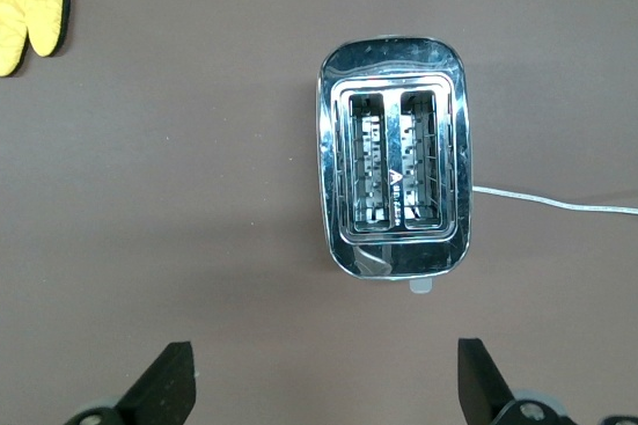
Would the gripper still be short of the toaster at pixel (x=393, y=171) after advancing 14 cm in the direction it points?
(a) No
(b) Yes
Answer:
b
Aligning with the toaster at pixel (x=393, y=171). Lateral correction? Vertical correction?
(a) left 5 cm, up 4 cm
(b) left 5 cm, down 4 cm
(c) right 5 cm, up 4 cm
(d) right 5 cm, down 4 cm
Answer:
c
